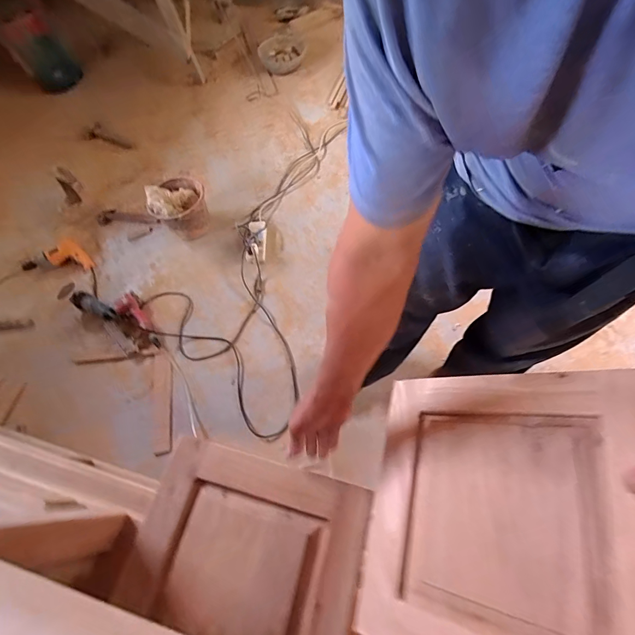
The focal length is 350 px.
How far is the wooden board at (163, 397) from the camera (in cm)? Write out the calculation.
Endpoints: (162, 350), (162, 455)
Physical size ≈ 37.1 cm
Apparent size = 455 − 350 = 105 px
Distance from the camera = focal length × physical size / apparent size = 350 × 37.1 / 105 = 123.7 cm
